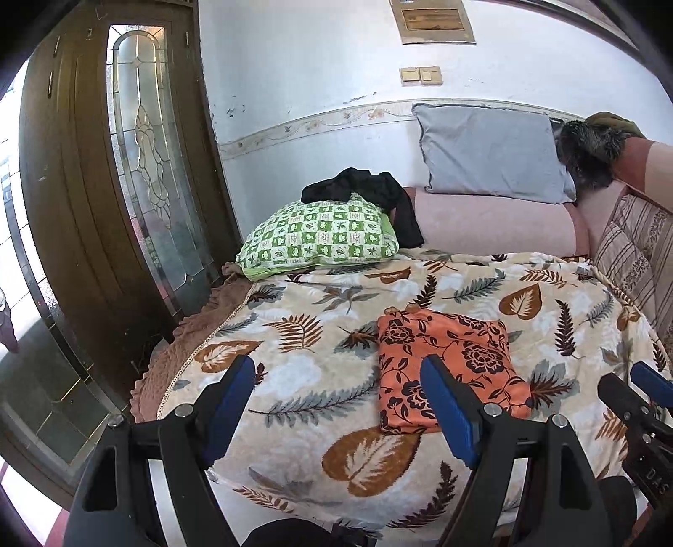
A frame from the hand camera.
Who's closer to the camera, the leaf-patterned blanket located at [309, 451] or the green checked pillow located at [321, 232]?
A. the leaf-patterned blanket B. the green checked pillow
A

What distance is the black garment located at [382, 190] from the camera at?
A. 6332 millimeters B. 847 millimeters C. 3239 millimeters D. 1657 millimeters
B

